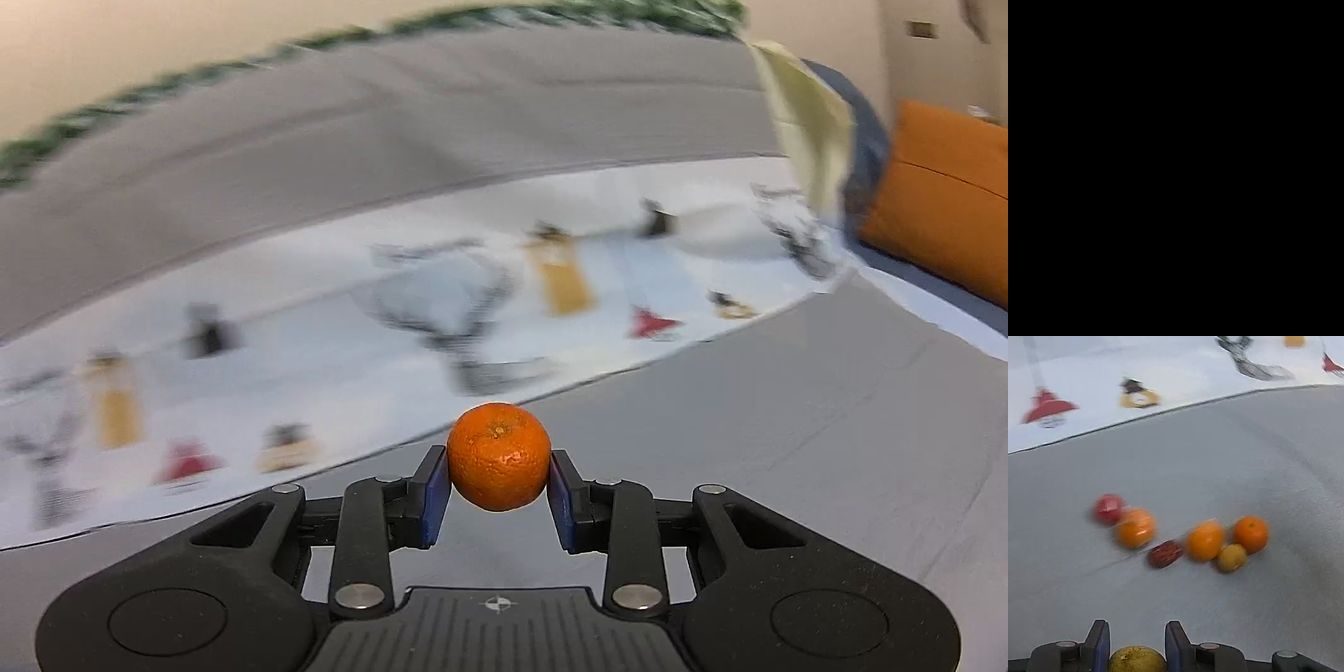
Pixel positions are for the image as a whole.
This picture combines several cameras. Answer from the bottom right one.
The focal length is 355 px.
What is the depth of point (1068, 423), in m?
0.47
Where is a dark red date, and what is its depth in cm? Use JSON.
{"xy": [1165, 553], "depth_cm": 33.6}
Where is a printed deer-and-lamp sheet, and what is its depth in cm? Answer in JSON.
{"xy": [1054, 364], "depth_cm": 48.0}
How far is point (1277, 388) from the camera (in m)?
0.55
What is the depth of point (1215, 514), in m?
0.38
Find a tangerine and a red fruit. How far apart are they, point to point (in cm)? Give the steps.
Tangerine: at (1251, 534), depth ≈ 34.0 cm
Red fruit: at (1108, 508), depth ≈ 35.6 cm
Offset in the image plane ≈ 14.5 cm
Depth offset = 35.6 - 34.0 = 1.6 cm
Distance = √(offset in the image plane² + depth offset²) = √(14.5² + 1.6²) = 14.6 cm
